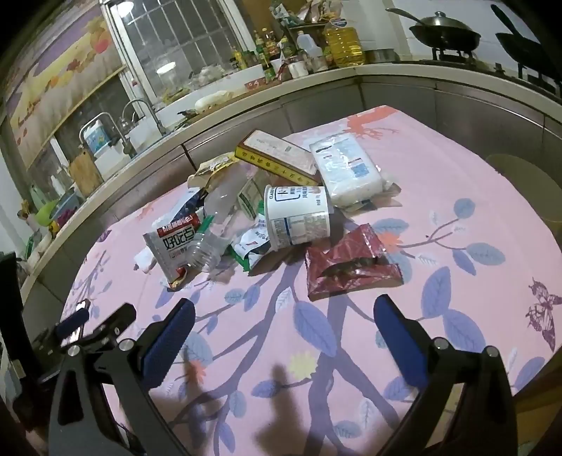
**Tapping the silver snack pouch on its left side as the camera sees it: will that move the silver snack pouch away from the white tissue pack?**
no

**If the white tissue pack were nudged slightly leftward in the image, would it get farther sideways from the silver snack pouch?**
no

